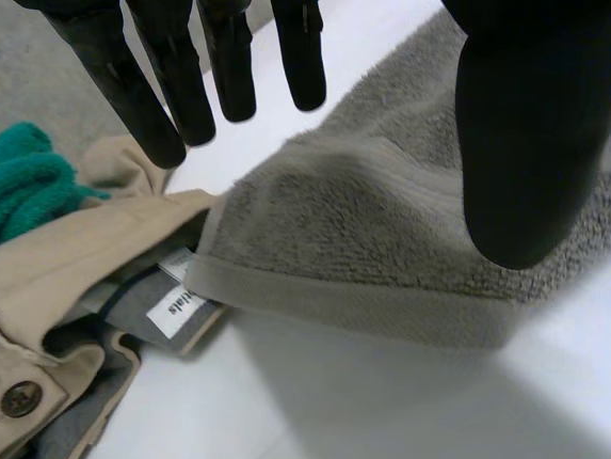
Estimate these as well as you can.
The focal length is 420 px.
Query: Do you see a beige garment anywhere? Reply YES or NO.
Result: YES
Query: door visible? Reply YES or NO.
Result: NO
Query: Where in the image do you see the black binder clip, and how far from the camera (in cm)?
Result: Not in this picture
